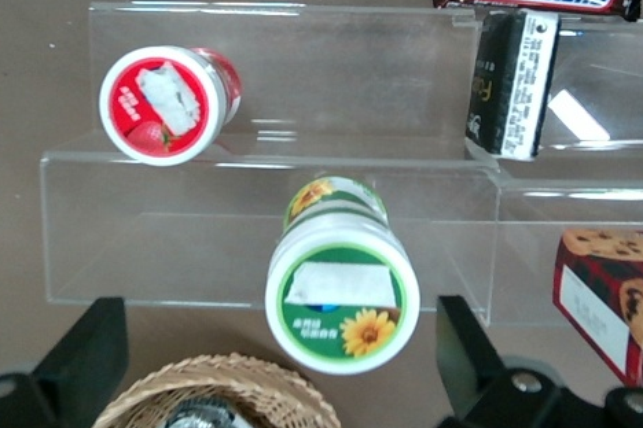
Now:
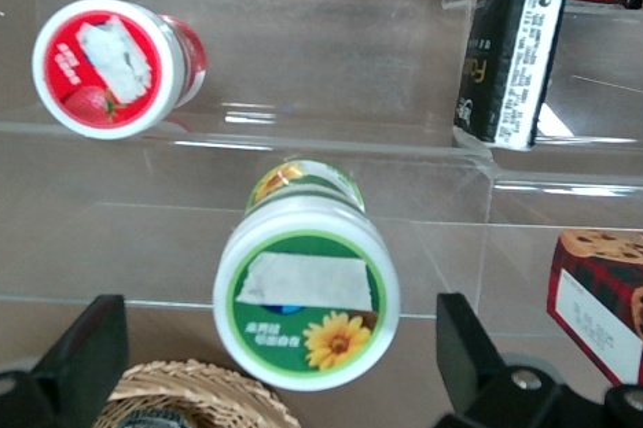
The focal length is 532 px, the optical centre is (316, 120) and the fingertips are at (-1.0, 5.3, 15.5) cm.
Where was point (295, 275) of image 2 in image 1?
[332, 280]
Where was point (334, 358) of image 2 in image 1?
[366, 347]
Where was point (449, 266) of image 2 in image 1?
[465, 263]
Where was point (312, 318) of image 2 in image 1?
[347, 315]
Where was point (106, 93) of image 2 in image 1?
[162, 127]
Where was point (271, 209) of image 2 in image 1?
[308, 225]
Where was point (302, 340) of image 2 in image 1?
[339, 333]
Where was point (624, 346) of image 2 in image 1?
[614, 332]
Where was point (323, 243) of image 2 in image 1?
[353, 253]
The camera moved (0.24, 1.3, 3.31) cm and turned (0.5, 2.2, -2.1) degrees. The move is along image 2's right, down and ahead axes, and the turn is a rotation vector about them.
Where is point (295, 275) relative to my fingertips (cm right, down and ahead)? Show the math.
In image 1: (332, 280)
Lens distortion: small
Corrected for the turn = (332, 280) rotated by (-0.5, -2.2, 2.1) degrees = (306, 285)
Disparity in x = 306 - 295 = 11 px
Pixels from centre = 306 - 316 = -10 px
Depth = (focal length * move right - pixels from centre * move ahead) / disparity = (532 * 0.24 - (-10) * 3.31) / 11 = (127.68 - (-33.1)) / 11 = 160.78 / 11 = 14.6 cm
Right of the camera = (x - centre x) * depth / focal length = (295 - 316) * 14.6 / 532 = -0.6 cm
Down from the camera = (y - centre y) * depth / focal length = (275 - 120) * 14.6 / 532 = 4.3 cm
Offset = (right, down, depth) - fingertips = (-0.6, 4.3, 14.6) - (-1.0, 5.3, 15.5) = (0.4, -1.0, -0.9) cm
If I closed now, would that point be between the fingertips? maybe
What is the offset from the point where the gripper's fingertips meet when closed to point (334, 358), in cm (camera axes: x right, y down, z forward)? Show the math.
In image 1: (366, 347)
Lens distortion: small
Corrected for the turn = (366, 347) rotated by (-0.5, -2.2, 2.1) degrees = (337, 353)
Disparity in y = 353 - 358 = -5 px, too small to triangulate
Depth by eye: about 15.3 cm
Right of the camera = (x - centre x) * depth / focal length = (334 - 316) * 15.3 / 532 = 0.5 cm
Down from the camera = (y - centre y) * depth / focal length = (358 - 120) * 15.3 / 532 = 6.8 cm
Offset = (right, down, depth) - fingertips = (0.5, 6.8, 15.3) - (-1.0, 5.3, 15.5) = (1.5, 1.5, -0.2) cm
If I closed now, would that point be between the fingertips? maybe
